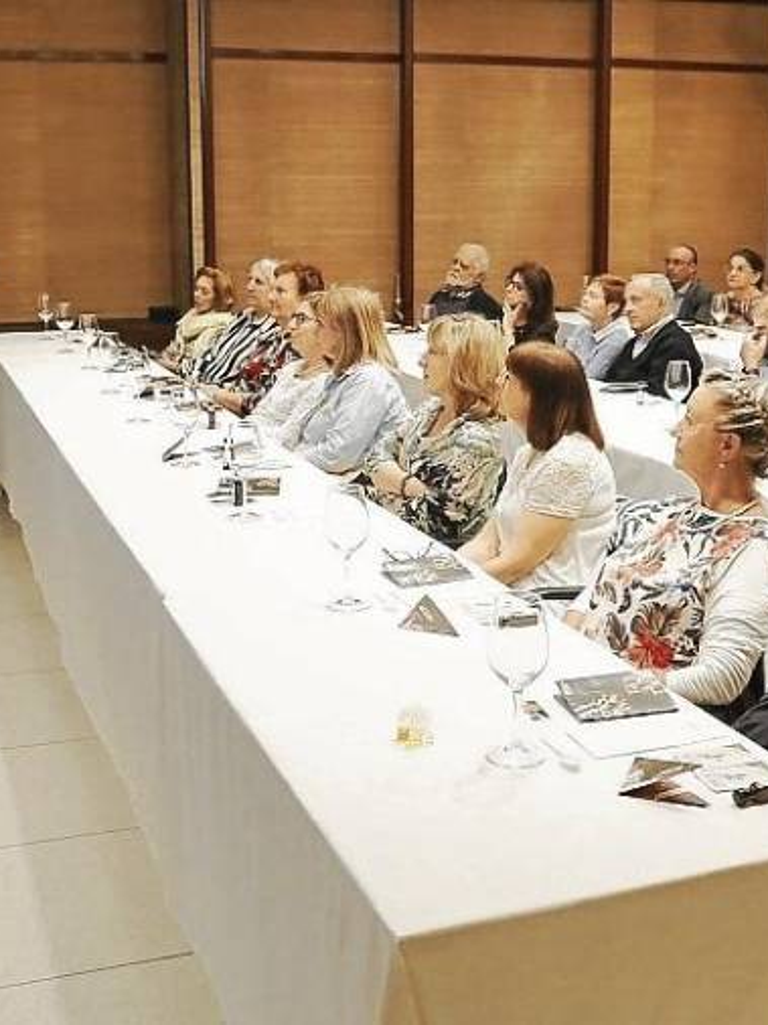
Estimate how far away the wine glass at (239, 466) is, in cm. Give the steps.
Endpoints: (241, 422), (241, 518)
True span ≈ 27.7 cm
Span in the image = 518 − 422 = 96 px
Focal length ≈ 1470 px
Depth = focal length × true span ÷ span in the image = 1470 × 27.7 ÷ 96 = 424.2 cm
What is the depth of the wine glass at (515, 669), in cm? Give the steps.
Endpoints: (516, 595), (516, 770)
True span ≈ 23.0 cm
Span in the image = 770 − 595 = 175 px
Depth = focal length × true span ÷ span in the image = 1470 × 23.0 ÷ 175 = 193.2 cm
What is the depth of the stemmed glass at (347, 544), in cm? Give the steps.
Endpoints: (352, 492), (340, 611)
True span ≈ 22.1 cm
Span in the image = √((352 − 340)² + (611 − 492)²) = 120 px
Depth = focal length × true span ÷ span in the image = 1470 × 22.1 ÷ 120 = 270.7 cm
